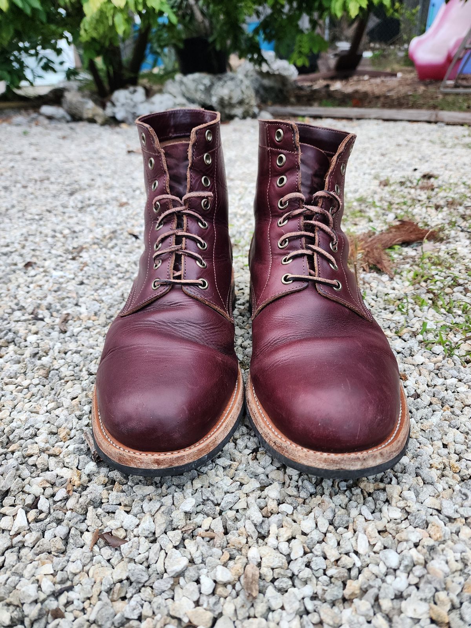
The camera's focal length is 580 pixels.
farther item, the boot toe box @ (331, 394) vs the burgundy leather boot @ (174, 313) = The burgundy leather boot.
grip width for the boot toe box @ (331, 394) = 10.0 cm.
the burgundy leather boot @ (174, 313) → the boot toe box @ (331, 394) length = 13.9 cm.
